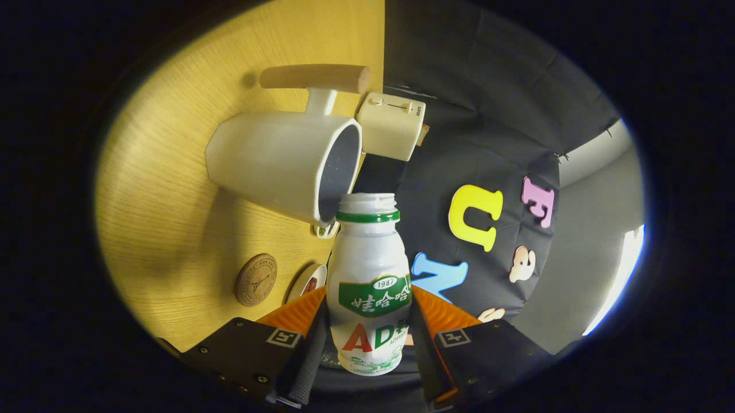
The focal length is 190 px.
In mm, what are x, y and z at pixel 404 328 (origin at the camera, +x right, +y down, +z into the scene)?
(23, 92, 107)

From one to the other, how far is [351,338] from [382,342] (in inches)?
0.81

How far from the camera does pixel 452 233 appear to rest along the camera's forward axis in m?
0.72

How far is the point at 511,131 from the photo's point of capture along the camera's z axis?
2.287ft

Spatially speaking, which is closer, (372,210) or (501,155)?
(372,210)

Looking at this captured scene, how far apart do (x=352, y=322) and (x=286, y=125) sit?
5.40 inches

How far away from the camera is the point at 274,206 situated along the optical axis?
10.2 centimetres

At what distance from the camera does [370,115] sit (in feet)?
1.21

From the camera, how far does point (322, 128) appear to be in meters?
0.09

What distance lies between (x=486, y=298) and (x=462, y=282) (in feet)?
0.65

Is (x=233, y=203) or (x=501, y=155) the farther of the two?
(x=501, y=155)

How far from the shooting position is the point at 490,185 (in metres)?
0.71

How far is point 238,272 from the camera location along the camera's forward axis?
0.16m

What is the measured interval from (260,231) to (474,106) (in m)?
0.99

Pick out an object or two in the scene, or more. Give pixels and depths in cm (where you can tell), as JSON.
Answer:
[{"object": "wooden table", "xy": [172, 229]}, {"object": "wooden handle", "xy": [314, 76]}, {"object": "white cup", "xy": [275, 160], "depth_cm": 8.5}, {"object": "small white bottle", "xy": [367, 258], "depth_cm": 9.6}, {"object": "small white round dish", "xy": [307, 281]}, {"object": "round cork coaster", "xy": [255, 279], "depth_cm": 18.8}]

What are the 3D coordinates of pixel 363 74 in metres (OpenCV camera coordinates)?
(-0.004, -0.092, 0.079)

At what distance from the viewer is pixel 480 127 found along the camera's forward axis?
2.337ft

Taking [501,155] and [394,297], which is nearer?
[394,297]
